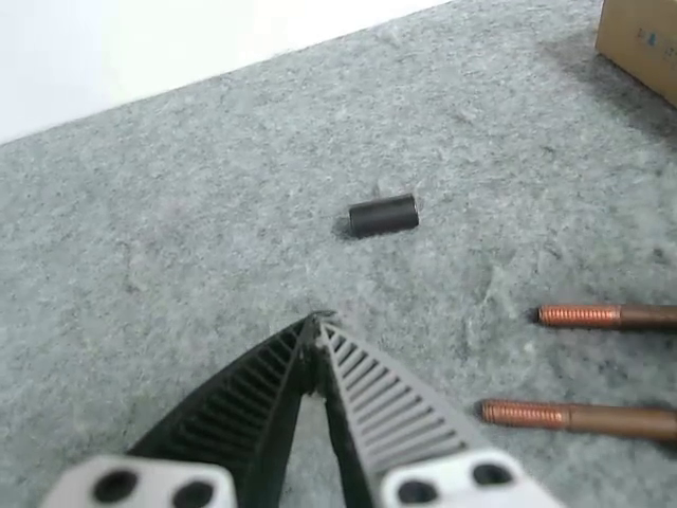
[request] What distance separates the point at (x=275, y=174) from the camera in inches?
[reply] 12.1 inches
[request] Of the point at (x=517, y=261) and the point at (x=298, y=235), which has the smaller depth?
[reply] the point at (x=517, y=261)
[request] What's the depth to the point at (x=508, y=126) in inches?
[reply] 11.3 inches
[request] The point at (x=406, y=422) and the point at (x=496, y=196): distance in inches?
[reply] 7.3 inches
[request] Need depth of the point at (x=406, y=422) from the camera. [inches]
[reply] 3.6 inches
[request] Estimate depth: the point at (x=496, y=196). [inches]
[reply] 9.9 inches
[request] How far away from the viewer does the point at (x=128, y=345) sit in inches?
[reply] 9.5 inches
